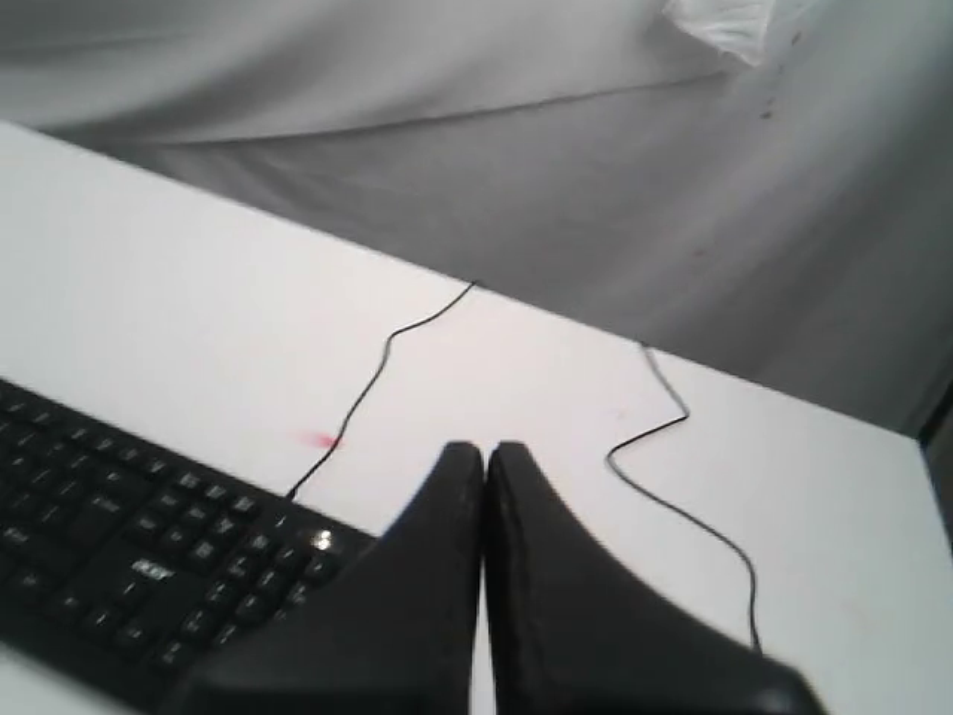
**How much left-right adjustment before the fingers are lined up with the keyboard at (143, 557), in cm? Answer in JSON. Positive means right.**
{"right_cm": -18.1}

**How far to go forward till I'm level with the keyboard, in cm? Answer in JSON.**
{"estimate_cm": 23.8}

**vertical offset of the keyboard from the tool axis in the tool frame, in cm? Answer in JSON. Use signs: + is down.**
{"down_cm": 18.7}

